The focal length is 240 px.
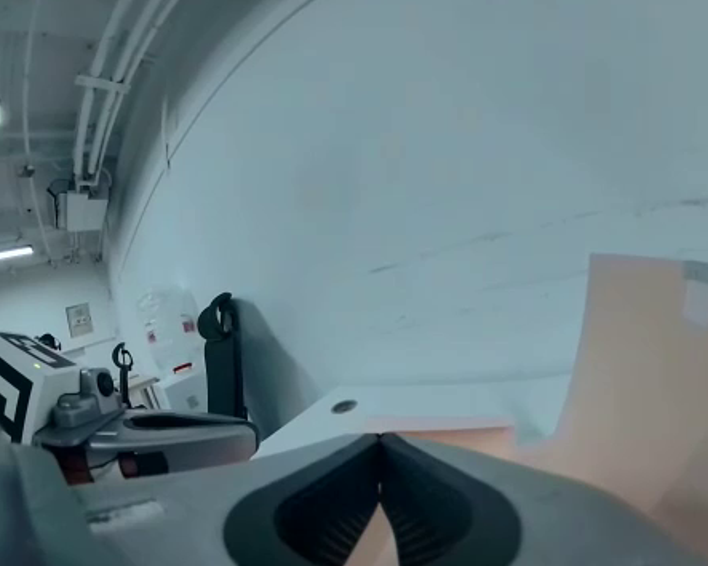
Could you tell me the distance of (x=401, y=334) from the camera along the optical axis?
1.877 ft

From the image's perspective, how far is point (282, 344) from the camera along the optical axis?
828 mm

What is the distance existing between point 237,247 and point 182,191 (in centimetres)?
67.9

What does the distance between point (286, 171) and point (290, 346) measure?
22.32 inches

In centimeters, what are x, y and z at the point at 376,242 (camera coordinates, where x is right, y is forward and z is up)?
(5.4, 58.9, 10.1)

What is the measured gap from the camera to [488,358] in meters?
0.459

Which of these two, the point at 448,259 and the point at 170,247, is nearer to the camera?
the point at 448,259

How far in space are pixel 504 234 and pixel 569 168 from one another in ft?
0.624

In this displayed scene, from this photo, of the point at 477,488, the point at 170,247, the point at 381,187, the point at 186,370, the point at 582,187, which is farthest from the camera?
the point at 170,247

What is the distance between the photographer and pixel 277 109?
2.429 ft

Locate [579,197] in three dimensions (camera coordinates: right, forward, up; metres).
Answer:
(0.420, 0.338, 0.178)

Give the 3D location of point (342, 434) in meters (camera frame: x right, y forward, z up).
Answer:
(-0.029, 0.434, -0.304)

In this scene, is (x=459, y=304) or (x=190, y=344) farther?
(x=190, y=344)

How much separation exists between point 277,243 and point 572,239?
0.789 metres

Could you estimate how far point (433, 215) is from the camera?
1.659 ft

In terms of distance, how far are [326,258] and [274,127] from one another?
1.672 ft

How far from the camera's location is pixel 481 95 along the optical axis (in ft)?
1.363

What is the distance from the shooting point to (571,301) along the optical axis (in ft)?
1.180

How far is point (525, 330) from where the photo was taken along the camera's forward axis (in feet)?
1.359

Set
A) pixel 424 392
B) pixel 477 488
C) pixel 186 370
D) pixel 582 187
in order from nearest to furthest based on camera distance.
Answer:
pixel 477 488 → pixel 582 187 → pixel 424 392 → pixel 186 370

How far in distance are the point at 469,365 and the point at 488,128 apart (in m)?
0.519

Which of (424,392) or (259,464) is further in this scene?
(424,392)

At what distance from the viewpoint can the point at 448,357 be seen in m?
0.510
